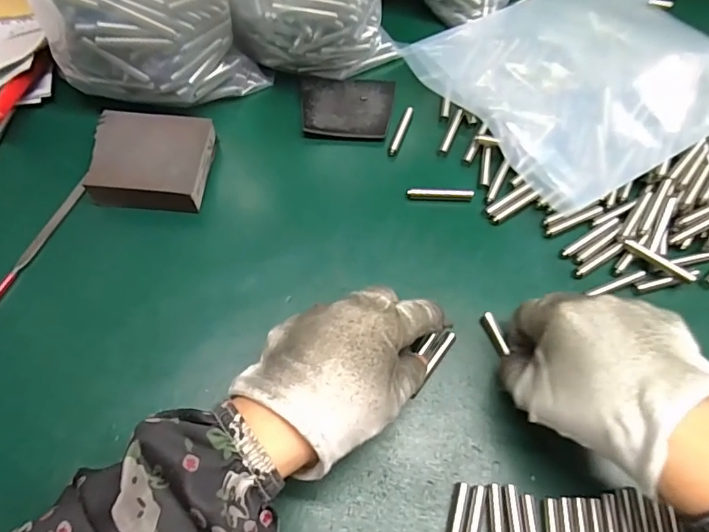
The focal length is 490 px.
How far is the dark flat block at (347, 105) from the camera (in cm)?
40.1
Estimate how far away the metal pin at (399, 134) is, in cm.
39.4
